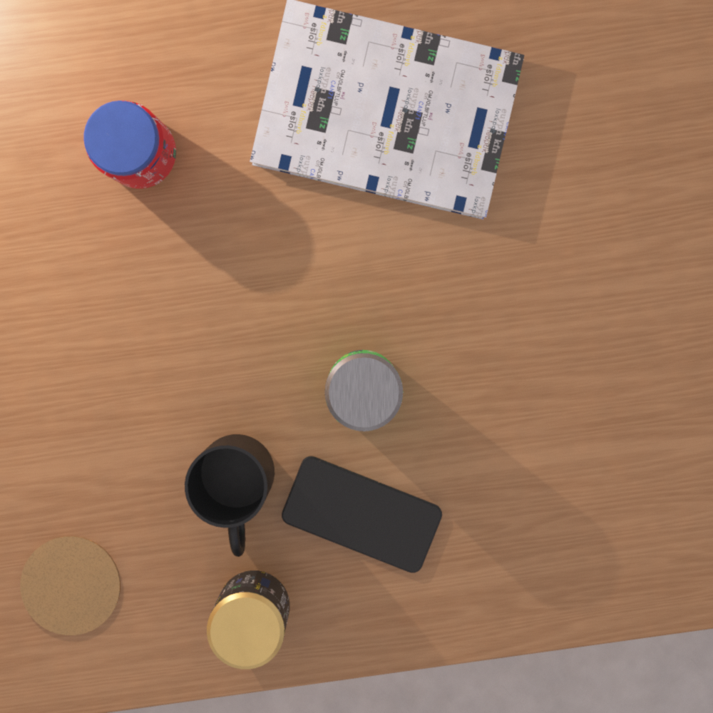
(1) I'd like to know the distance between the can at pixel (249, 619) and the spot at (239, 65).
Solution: 1.8 feet
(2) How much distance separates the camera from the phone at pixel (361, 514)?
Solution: 4.2 feet
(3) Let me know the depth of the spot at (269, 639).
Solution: 3.9 feet
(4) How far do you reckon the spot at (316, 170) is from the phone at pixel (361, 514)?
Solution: 1.2 feet
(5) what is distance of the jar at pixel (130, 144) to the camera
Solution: 3.8 feet
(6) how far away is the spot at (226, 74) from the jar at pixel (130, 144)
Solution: 0.5 feet
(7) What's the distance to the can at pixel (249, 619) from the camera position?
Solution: 3.9 feet
